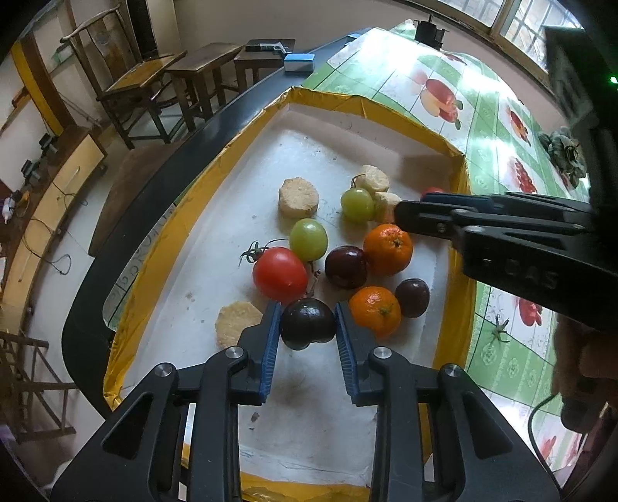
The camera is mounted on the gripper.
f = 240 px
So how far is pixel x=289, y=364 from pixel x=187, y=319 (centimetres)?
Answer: Approx. 7.4 cm.
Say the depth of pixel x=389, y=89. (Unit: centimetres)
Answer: Approx. 24.0 cm.
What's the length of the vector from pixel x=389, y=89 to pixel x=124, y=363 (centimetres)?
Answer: Approx. 37.6 cm.
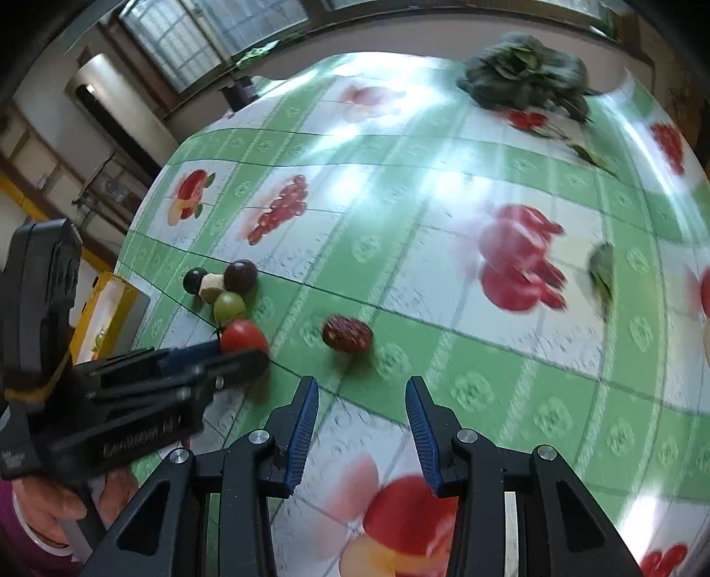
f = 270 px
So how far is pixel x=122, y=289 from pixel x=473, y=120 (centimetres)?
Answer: Approx. 45.6 cm.
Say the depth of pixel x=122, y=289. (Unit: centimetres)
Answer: Approx. 24.4 cm.
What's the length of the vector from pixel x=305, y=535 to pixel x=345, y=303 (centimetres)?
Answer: Approx. 15.3 cm.
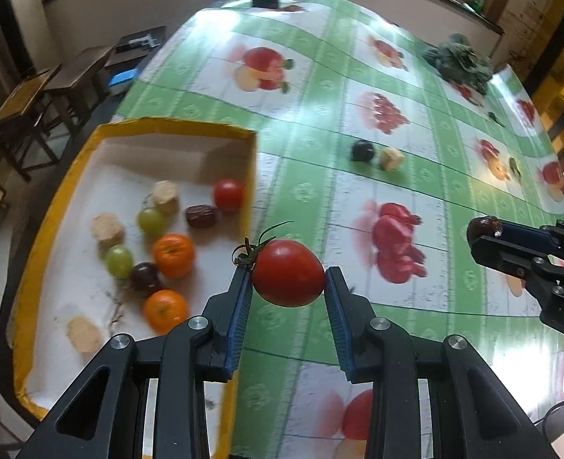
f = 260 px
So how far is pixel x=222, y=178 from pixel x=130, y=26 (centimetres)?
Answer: Approx. 152.3 cm.
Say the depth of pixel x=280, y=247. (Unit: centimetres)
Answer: Approx. 11.5 cm.
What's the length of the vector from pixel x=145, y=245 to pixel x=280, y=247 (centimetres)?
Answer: Approx. 16.0 cm.
